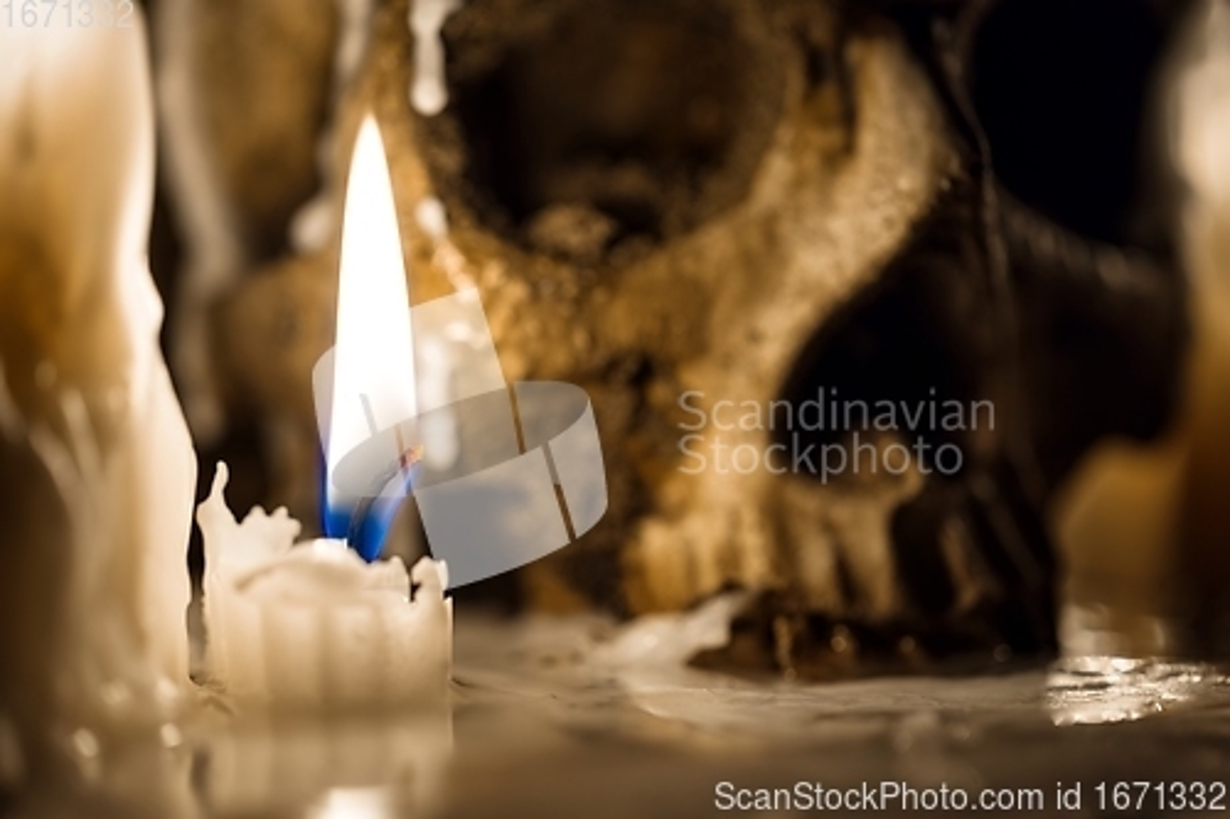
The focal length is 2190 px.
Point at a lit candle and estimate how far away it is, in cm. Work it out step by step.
Location: (325, 581)
Edges: (311, 704), (375, 124)
Span in pixels = √((375 − 311)² + (704 − 124)²) = 584 px
Physical span ≈ 4.7 cm
Distance from the camera = focal length × physical span ÷ span in pixels = 2190 × 4.7 ÷ 584 = 17.6 cm
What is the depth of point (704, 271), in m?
0.227
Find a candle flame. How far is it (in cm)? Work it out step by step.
Location: (370, 313)
Edges: (330, 510), (375, 121)
Span in pixels = √((375 − 330)² + (510 − 121)²) = 392 px
Physical span ≈ 3.5 cm
Distance from the camera = focal length × physical span ÷ span in pixels = 2190 × 3.5 ÷ 392 = 19.6 cm
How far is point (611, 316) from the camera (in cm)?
22.7
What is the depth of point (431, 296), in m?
0.219
